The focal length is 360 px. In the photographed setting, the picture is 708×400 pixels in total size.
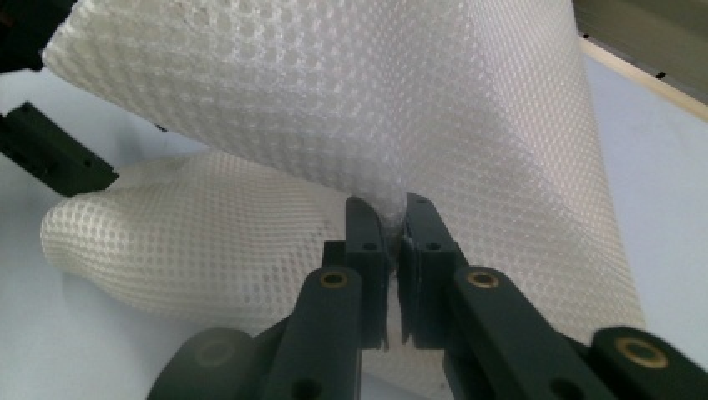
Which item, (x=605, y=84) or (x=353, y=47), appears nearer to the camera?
(x=353, y=47)

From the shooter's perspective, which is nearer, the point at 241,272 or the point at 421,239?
the point at 421,239

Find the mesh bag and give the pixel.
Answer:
(351, 107)

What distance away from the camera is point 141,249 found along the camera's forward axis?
5.79 inches

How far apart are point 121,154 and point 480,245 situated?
0.768 ft

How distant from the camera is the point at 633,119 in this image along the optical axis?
0.301 meters

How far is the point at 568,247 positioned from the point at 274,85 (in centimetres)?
14.2

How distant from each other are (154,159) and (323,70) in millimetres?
200

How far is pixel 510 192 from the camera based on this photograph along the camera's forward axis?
0.162 m

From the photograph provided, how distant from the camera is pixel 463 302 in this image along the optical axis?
0.221ft

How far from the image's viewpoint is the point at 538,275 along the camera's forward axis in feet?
0.480

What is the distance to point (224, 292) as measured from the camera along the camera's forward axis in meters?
0.141

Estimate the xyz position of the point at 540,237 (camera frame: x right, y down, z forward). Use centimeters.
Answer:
(8.1, 1.6, 15.6)

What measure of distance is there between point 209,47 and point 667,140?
35.0cm

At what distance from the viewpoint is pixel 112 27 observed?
75 mm

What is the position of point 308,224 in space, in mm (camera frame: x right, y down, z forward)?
(-22, 12, 174)

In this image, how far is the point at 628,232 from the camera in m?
0.227

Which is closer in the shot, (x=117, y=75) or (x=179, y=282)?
(x=117, y=75)
